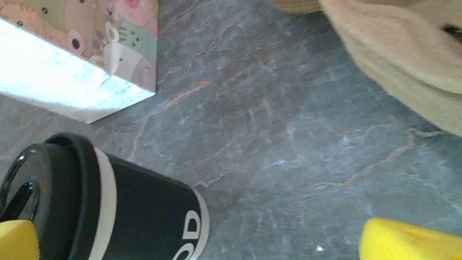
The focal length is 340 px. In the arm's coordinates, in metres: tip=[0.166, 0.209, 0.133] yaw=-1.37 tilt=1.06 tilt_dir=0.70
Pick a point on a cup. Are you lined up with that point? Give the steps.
Cup: at (113, 220)
Where the gripper would land, going straight down: (348, 244)
Gap right in the image ~ -0.081 m
Gap up in the image ~ 0.010 m
Image right, in the arm's axes = (cos(yaw), sin(yaw)) = (cos(-1.37), sin(-1.37)) = (0.199, -0.980)
Image up, in the arm's axes = (-sin(yaw), cos(yaw)) = (0.980, 0.199)
Move = gap right * image right + gap up * image up = -0.081 * (0.199, -0.980) + 0.010 * (0.980, 0.199) = (-0.006, 0.081) m
New position = tip + move = (0.166, 0.209) + (-0.006, 0.081) = (0.160, 0.290) m
Length of the move = sqrt((-0.006)**2 + 0.081**2) = 0.081 m
Lined up (within 0.02 m)? 0.081 >= 0.02, so no
